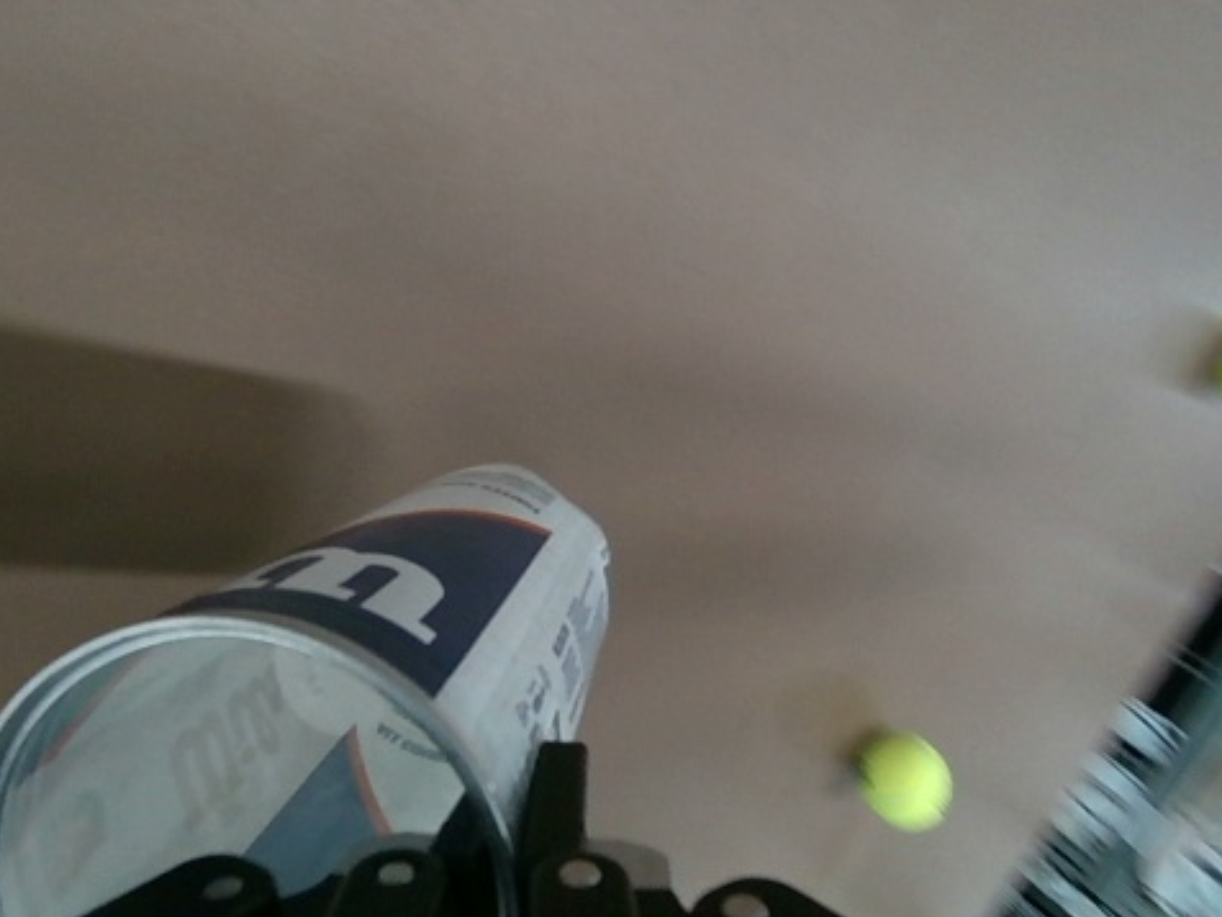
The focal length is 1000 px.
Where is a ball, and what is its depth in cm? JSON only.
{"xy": [904, 774], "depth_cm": 74.7}
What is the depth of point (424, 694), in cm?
12.8
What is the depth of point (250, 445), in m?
0.342
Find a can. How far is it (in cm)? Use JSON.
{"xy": [335, 720], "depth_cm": 20.9}
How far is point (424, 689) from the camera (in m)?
0.129
